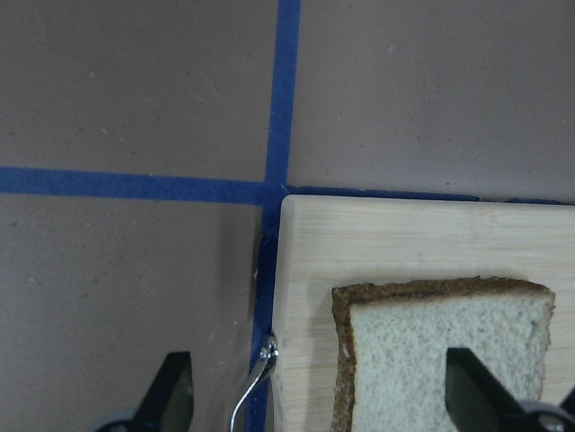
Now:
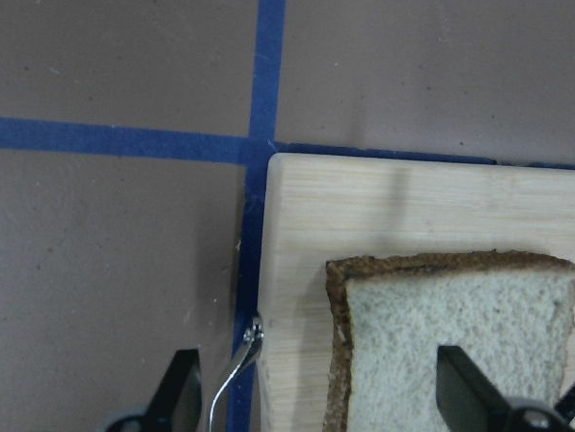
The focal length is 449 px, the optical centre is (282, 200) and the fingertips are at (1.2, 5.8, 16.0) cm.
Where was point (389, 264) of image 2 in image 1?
[386, 290]
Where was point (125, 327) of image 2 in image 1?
[158, 346]
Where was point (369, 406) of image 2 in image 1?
[370, 414]
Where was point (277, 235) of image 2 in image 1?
[289, 266]
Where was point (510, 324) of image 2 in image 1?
[493, 341]
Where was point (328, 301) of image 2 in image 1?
[334, 322]
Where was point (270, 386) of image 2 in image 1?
[283, 398]
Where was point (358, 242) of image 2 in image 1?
[359, 271]
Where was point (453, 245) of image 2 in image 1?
[442, 273]
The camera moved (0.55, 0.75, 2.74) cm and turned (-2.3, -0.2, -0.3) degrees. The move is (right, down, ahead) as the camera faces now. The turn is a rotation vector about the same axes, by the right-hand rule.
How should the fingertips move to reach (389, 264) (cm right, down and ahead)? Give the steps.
In image 1: (386, 290)
Lens distortion: small
With the camera's turn undone = (386, 290) rotated by (2.3, 0.2, 0.3) degrees = (386, 272)
Disparity in y = 272 - 264 = 8 px, too small to triangulate
Estimated depth ≈ 16.5 cm
Right of the camera = (x - centre x) · depth / focal length = (389 - 282) · 16.5 / 449 = 3.9 cm
Down from the camera = (y - centre y) · depth / focal length = (264 - 200) · 16.5 / 449 = 2.4 cm
Offset = (right, down, depth) - fingertips = (3.9, 2.4, 16.5) - (1.2, 5.8, 16.0) = (2.7, -3.4, 0.5) cm
Between the fingers? no
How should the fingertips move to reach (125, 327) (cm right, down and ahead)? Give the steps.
In image 1: (158, 346)
Lens distortion: small
With the camera's turn undone = (158, 346) rotated by (2.3, 0.2, 0.3) degrees = (160, 326)
Disparity in x = 160 - 125 = 35 px
Pixels from centre = 160 - 282 = -122 px
Depth = (focal length · move right - pixels from centre · move ahead) / disparity = (449 · 0.55 - (-122) · 2.74) / 35 = (246.95 - (-334.28)) / 35 = 581.23 / 35 = 16.6 cm
Right of the camera = (x - centre x) · depth / focal length = (125 - 282) · 16.6 / 449 = -5.8 cm
Down from the camera = (y - centre y) · depth / focal length = (327 - 200) · 16.6 / 449 = 4.7 cm
Offset = (right, down, depth) - fingertips = (-5.8, 4.7, 16.6) - (1.2, 5.8, 16.0) = (-7.0, -1.1, 0.6) cm
Between the fingers? no
